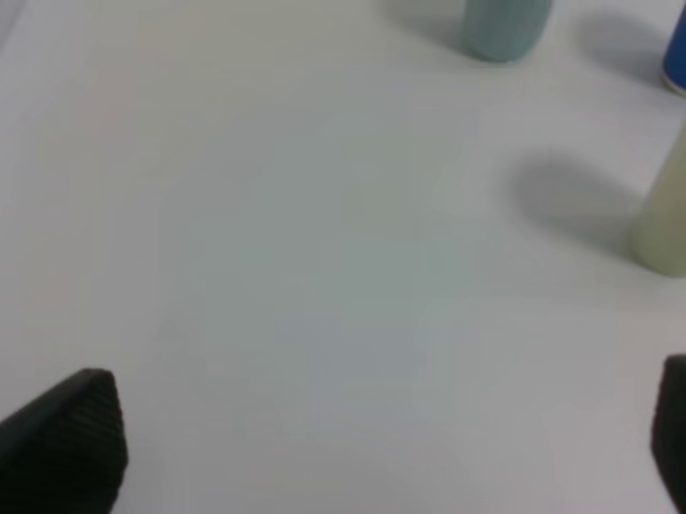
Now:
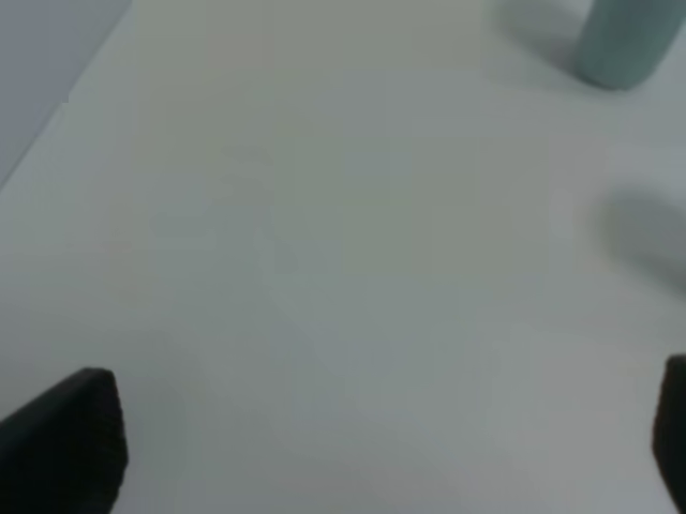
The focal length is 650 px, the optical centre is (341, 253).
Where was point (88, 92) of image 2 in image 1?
out of view
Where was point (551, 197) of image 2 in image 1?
[458, 175]
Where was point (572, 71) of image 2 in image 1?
[462, 50]
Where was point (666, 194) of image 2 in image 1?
[563, 157]
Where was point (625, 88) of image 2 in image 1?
[513, 60]
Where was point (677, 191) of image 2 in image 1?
[574, 152]
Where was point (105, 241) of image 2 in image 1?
out of view
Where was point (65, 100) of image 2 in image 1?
out of view
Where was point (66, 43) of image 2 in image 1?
out of view
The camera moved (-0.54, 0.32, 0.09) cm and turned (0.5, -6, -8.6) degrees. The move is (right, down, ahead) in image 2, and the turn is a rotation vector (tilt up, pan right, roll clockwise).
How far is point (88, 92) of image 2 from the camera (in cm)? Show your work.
Match in image 1: out of view, so can't triangulate
Estimated depth ≈ 44.2 cm
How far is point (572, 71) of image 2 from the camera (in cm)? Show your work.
Match in image 1: (462, 50)
Lens distortion: small
Without the rotation = (462, 50) rotated by (-0.5, 6, 8.6) degrees = (563, 77)
Shift in x = 563 - 572 = -9 px, too small to triangulate
Estimated depth ≈ 47.2 cm
